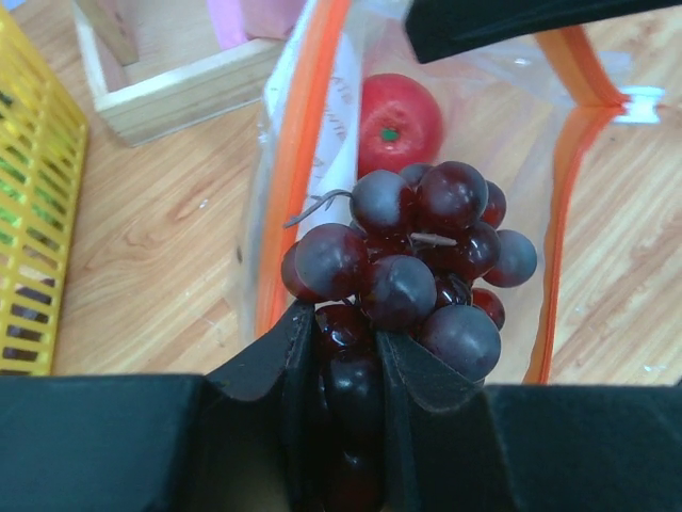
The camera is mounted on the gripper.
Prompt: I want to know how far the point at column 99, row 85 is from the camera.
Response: Somewhere near 347 millimeters.

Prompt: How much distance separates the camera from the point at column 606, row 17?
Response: It's 84 millimeters away.

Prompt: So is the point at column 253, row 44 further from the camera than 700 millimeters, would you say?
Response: no

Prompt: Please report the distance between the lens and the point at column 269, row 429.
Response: Approximately 65 millimeters.

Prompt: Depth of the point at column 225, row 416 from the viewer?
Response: Around 44 millimeters.

